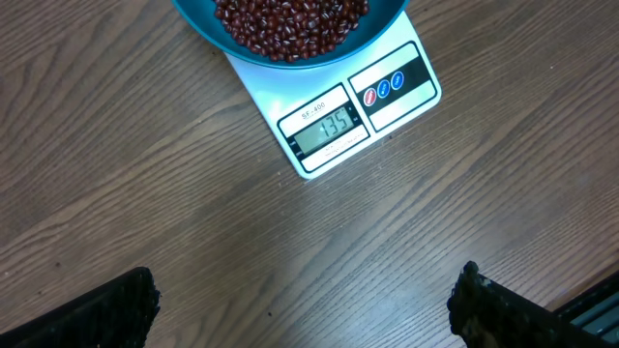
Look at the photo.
gripper has to go left to reach the display located at 334,125? Return JSON.
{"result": false}
How far should you strafe to line up with the white scale located at 334,105 (meters)? Return JSON. Count right as positive.
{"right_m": 0.021}
How far forward of the tool tip is the display located at 334,125, along the tool axis (meters)? Return JSON.
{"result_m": 0.205}
To center the gripper on the blue scoop located at 381,20, go left or right? Return JSON.
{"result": "right"}
To aim the TCP right at the blue scoop located at 381,20, is that up or down in the image? Return JSON.
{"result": "up"}
